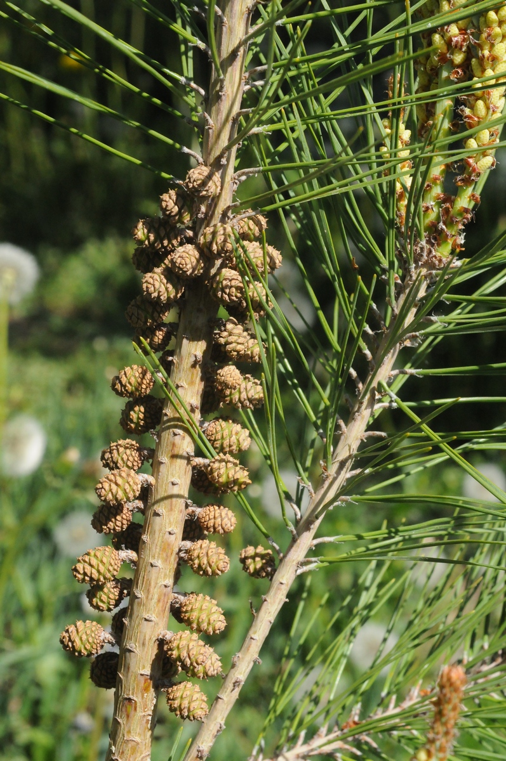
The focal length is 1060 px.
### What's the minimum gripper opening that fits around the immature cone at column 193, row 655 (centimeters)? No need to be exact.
approximately 1 cm

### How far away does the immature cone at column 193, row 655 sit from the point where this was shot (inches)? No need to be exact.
approximately 13 in

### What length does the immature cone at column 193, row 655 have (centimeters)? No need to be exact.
approximately 2 cm

